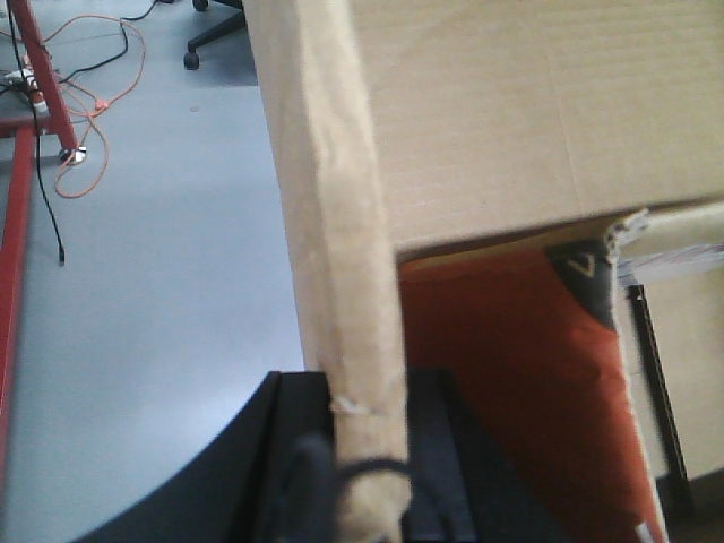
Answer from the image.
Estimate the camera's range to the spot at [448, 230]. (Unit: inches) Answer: 10.8 in.
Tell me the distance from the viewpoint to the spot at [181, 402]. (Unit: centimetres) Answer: 114.9 cm.
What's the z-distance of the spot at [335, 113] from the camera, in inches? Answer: 3.8 in.
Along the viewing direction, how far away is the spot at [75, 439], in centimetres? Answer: 111.7 cm.
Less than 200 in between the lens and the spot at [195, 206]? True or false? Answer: True.
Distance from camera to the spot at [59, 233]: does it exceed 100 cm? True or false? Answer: True.
